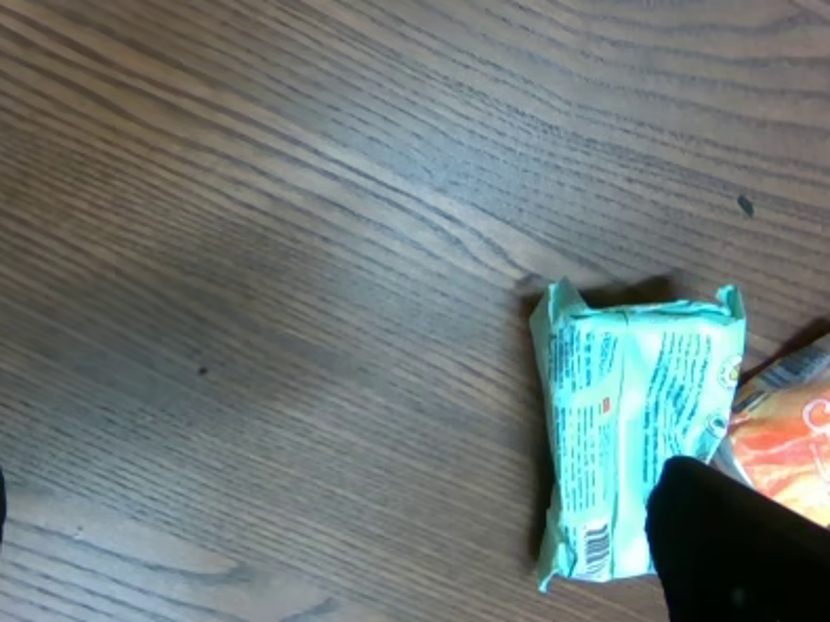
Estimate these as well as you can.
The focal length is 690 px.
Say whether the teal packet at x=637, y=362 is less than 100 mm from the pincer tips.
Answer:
no
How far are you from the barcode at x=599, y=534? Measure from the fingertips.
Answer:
0.201 m
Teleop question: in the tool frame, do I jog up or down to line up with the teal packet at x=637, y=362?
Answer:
down
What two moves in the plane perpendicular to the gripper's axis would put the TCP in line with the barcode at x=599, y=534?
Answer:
right 0.104 m, then down 0.134 m
